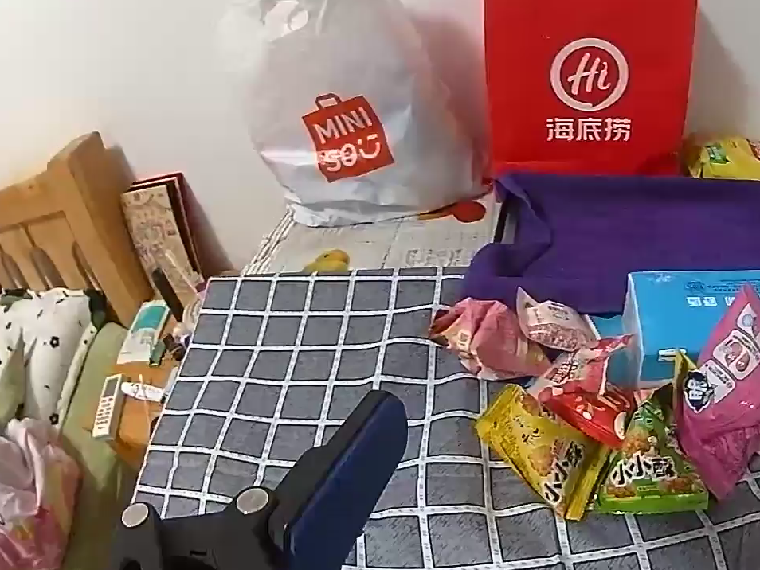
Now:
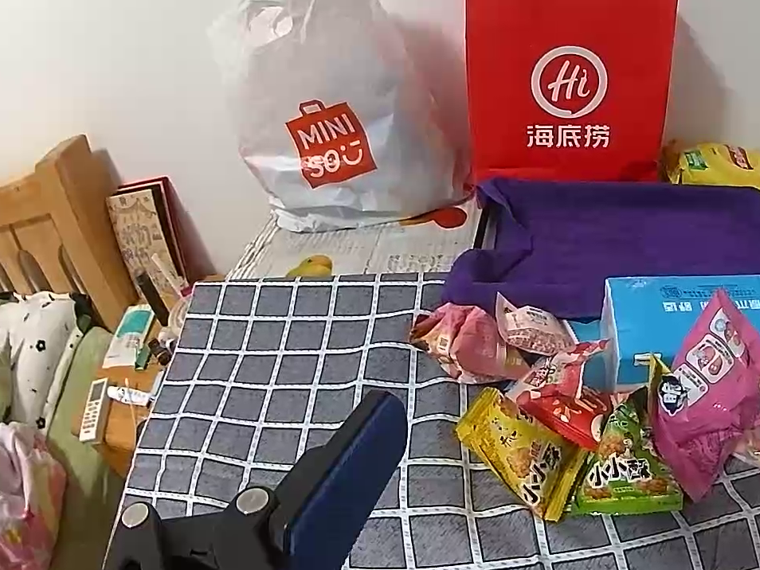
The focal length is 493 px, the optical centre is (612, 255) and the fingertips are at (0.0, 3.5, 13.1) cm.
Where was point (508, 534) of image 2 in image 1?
[528, 533]
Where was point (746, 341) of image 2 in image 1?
out of view
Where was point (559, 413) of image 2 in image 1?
[582, 410]
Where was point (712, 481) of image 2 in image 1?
[736, 479]
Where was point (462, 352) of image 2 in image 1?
[482, 347]
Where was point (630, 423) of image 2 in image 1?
[655, 421]
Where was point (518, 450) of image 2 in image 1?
[540, 447]
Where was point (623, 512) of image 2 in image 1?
[646, 511]
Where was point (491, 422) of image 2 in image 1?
[513, 419]
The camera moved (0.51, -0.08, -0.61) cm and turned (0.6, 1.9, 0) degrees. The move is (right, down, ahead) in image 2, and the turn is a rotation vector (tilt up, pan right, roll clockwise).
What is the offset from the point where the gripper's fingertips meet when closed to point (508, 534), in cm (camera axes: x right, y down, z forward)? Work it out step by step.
Match in image 1: (528, 533)
Lens distortion: too large to triangulate
Depth ~ 25.5 cm
Right of the camera ~ -6.2 cm
Down from the camera ~ 16.6 cm
Offset = (right, down, depth) - fingertips = (-6.2, 16.6, 25.5) - (0.0, 3.5, 13.1) = (-6.2, 13.1, 12.4) cm
If I closed now, would that point be between the fingertips? no
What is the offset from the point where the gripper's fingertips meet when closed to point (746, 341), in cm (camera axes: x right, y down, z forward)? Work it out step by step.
Match in image 1: out of view, so can't triangulate
Depth ~ 29.3 cm
Right of the camera ~ 8.3 cm
Down from the camera ~ 5.3 cm
Offset = (right, down, depth) - fingertips = (8.3, 5.3, 29.3) - (0.0, 3.5, 13.1) = (8.3, 1.8, 16.2) cm
If I closed now, would that point be between the fingertips? no
